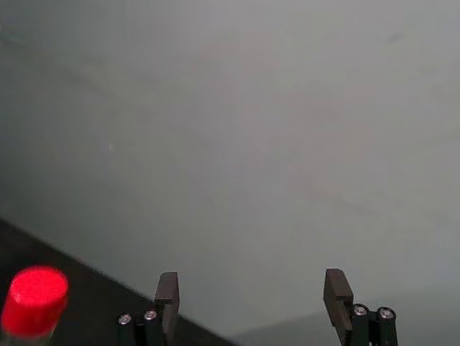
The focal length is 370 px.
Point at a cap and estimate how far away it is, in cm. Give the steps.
Position in the image: (35, 304)
Endpoints: (7, 293), (63, 310)
Apparent size = √((63 - 7)² + (310 - 293)²) = 59 px
Physical size ≈ 3.1 cm
Depth = focal length · physical size / apparent size = 370 · 3.1 / 59 = 19.4 cm
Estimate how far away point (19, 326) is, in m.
0.190
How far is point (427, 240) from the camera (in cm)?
66.6
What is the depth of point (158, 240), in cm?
78.9
